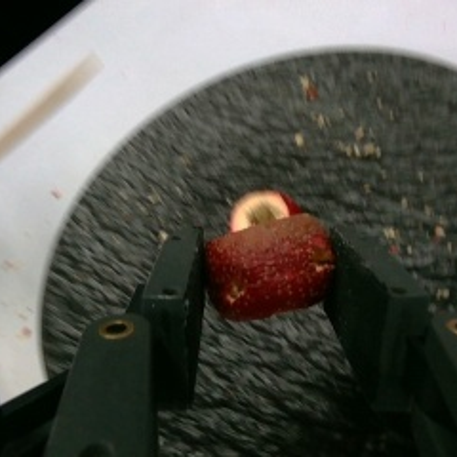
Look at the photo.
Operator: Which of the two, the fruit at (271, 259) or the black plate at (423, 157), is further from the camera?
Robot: In this photo, of the fruit at (271, 259) and the black plate at (423, 157), the more distant one is the black plate.
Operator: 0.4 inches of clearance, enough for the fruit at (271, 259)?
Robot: No.
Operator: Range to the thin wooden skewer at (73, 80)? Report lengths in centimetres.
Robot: From the lens, the thin wooden skewer at (73, 80) is about 36.2 centimetres away.
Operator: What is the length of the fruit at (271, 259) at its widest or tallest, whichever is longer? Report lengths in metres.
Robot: The physical length of the fruit at (271, 259) comes to roughly 0.029 metres.
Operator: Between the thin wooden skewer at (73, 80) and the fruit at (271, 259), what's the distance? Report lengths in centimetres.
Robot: Between the thin wooden skewer at (73, 80) and the fruit at (271, 259), the distance is 33.7 centimetres.
